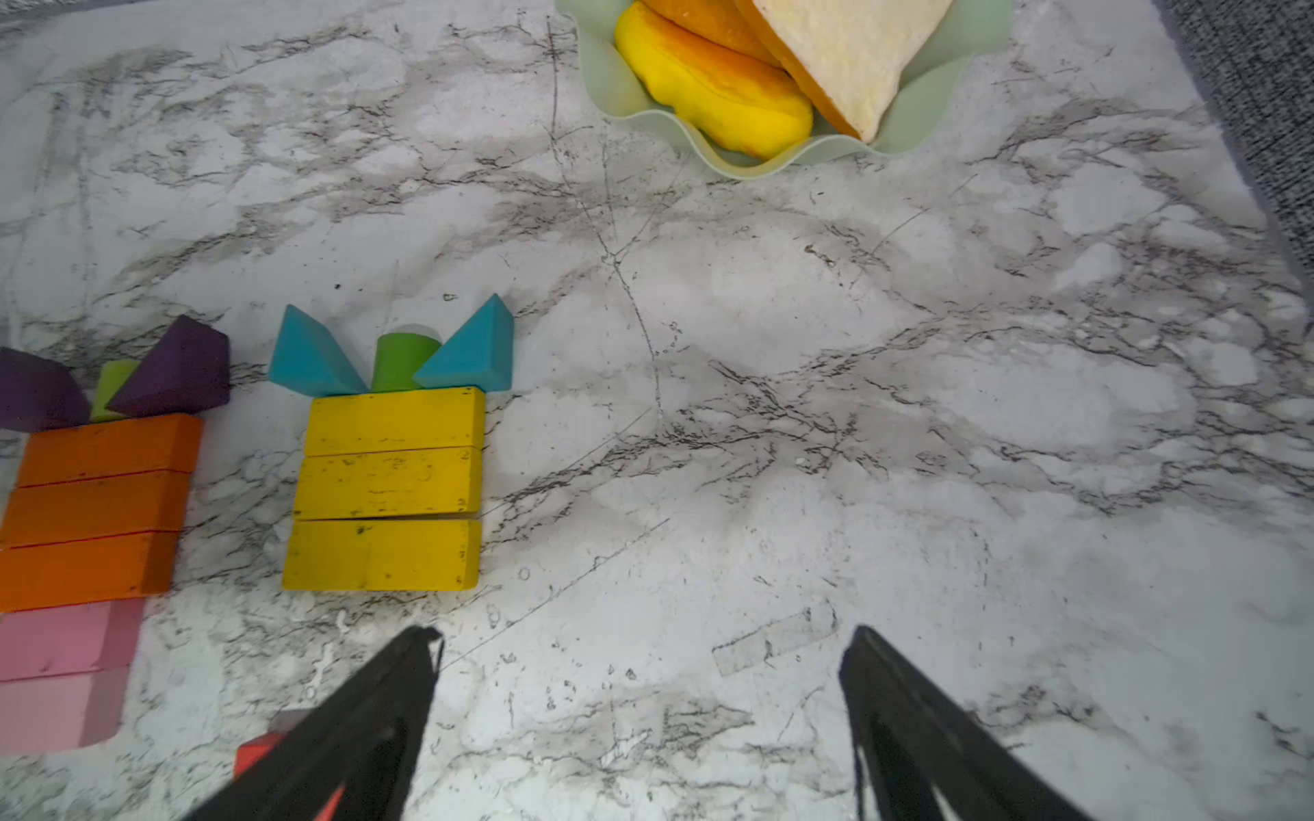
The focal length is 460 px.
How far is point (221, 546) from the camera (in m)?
0.245
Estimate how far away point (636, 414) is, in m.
0.246
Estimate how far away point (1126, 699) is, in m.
0.192
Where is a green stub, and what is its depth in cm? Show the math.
Pixel: (402, 362)
Endpoints: (403, 390), (410, 331)
Apparent span = √((410 - 403)² + (390 - 331)²) = 59 px
Real span ≈ 3.1 cm
Depth = focal length × real span / apparent span = 460 × 3.1 / 59 = 24.2 cm
